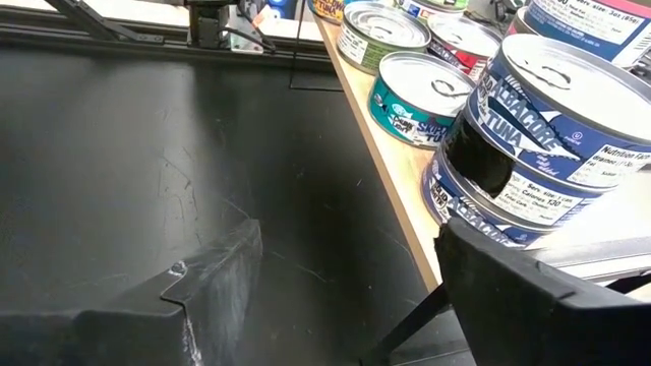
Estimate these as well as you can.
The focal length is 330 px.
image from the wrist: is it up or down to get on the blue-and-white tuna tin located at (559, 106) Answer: up
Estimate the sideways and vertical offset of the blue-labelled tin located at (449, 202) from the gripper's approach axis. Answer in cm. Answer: right 6.1 cm; down 2.3 cm
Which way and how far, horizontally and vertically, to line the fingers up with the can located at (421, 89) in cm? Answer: right 6.2 cm; up 3.2 cm
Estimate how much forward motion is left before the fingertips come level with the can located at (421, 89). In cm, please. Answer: 15.8 cm
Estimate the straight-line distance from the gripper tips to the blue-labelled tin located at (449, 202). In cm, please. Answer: 10.0 cm
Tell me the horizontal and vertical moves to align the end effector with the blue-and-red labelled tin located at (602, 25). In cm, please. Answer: right 15.5 cm; up 7.3 cm
